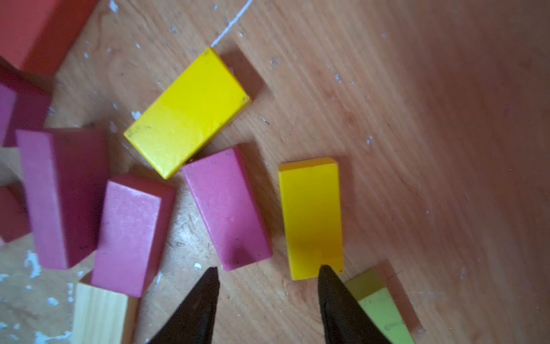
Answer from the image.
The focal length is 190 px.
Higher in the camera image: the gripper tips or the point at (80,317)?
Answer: In the camera image, the gripper tips appear higher than the point at (80,317).
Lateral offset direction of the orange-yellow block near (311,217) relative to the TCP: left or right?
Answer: For alignment with the orange-yellow block near (311,217), the direction of travel is right.
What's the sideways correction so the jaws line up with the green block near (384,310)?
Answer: Lining my fingers up with the green block near (384,310) takes a sideways move of 68 millimeters right.
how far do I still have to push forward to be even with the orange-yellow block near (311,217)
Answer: The orange-yellow block near (311,217) lies ahead of the gripper tips, along the gripper axis, by 20 millimeters.
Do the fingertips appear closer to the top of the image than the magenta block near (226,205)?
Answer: No.
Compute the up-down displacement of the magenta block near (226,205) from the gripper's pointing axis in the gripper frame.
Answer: In the wrist camera image, the vertical offset of the magenta block near (226,205) from the gripper's pointing line is 27 millimeters up.
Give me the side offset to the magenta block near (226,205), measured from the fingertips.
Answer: To be in line with the magenta block near (226,205), the fingertips should slide 24 millimeters left.
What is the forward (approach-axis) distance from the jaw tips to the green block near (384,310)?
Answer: The gripper's remaining advance to be level with the green block near (384,310) is 6 millimeters.
